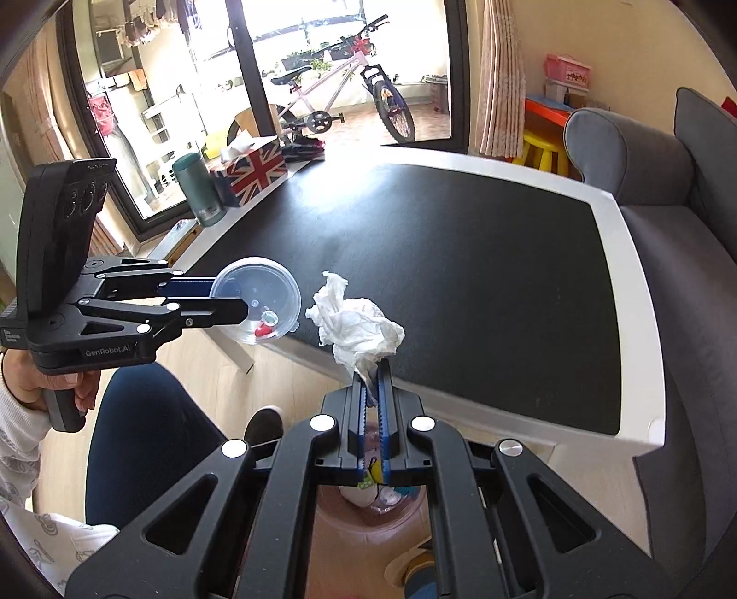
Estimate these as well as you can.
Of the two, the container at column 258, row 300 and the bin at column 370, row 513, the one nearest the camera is the container.
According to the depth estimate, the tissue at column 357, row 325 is 12.8 centimeters from the camera.
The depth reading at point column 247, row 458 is 6.3 centimeters.
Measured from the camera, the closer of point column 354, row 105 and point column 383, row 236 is point column 383, row 236.
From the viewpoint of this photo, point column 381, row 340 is 12.7 centimeters away.
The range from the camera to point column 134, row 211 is 133.6 centimeters.
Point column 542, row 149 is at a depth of 110.9 centimeters.
